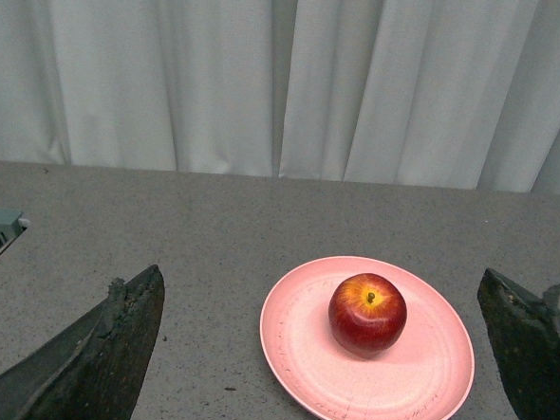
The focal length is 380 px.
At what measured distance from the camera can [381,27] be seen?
1.896 ft

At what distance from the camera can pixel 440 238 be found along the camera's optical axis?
0.602 metres

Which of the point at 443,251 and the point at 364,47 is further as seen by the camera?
the point at 364,47

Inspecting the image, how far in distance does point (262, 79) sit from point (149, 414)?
0.512 metres

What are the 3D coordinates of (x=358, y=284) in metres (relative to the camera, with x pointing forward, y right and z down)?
(0.392, 0.081, 0.078)

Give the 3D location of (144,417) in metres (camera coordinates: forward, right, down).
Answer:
(0.343, -0.123, 0.189)

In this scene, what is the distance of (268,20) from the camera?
594mm

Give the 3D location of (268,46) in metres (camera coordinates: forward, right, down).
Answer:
(0.615, -0.019, -0.266)

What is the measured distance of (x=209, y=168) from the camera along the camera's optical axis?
2.462ft

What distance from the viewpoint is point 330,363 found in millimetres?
392

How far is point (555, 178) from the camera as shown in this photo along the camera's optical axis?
740mm

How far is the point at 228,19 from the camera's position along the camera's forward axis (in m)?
0.592

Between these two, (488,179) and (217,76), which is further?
(488,179)

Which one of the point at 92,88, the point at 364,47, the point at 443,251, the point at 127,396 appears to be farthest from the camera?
the point at 92,88

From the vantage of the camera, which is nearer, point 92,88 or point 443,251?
point 443,251

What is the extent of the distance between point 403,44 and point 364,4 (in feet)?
0.286

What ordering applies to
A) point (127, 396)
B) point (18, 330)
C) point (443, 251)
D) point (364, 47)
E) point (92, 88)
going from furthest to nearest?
point (92, 88) > point (364, 47) > point (443, 251) > point (18, 330) > point (127, 396)

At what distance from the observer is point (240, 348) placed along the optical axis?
41.0 cm

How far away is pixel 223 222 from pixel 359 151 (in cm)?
28.6

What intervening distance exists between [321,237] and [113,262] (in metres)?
0.301

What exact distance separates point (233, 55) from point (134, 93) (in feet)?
0.624

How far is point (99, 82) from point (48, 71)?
9.6cm

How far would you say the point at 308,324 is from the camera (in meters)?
0.431
